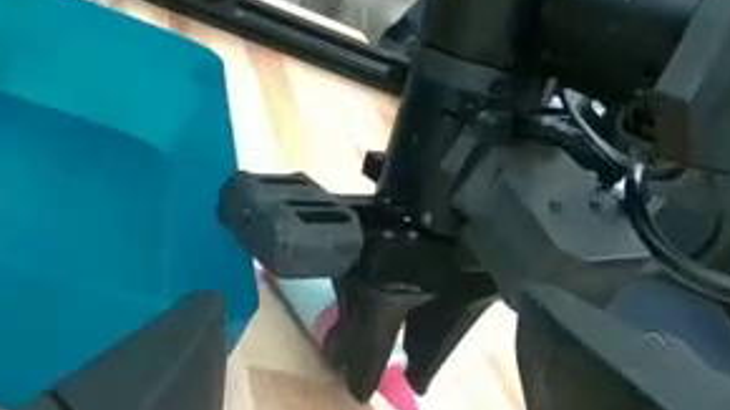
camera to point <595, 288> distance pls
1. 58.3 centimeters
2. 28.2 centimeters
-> 2.
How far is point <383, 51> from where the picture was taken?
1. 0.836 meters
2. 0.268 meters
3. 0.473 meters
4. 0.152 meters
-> 1.
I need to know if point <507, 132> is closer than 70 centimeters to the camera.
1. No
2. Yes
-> 2.
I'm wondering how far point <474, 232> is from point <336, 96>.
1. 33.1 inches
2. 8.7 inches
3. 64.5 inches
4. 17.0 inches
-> 4.
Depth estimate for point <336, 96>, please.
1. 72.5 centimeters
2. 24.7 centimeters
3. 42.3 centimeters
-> 1.
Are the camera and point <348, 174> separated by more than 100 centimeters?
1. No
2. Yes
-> 1.
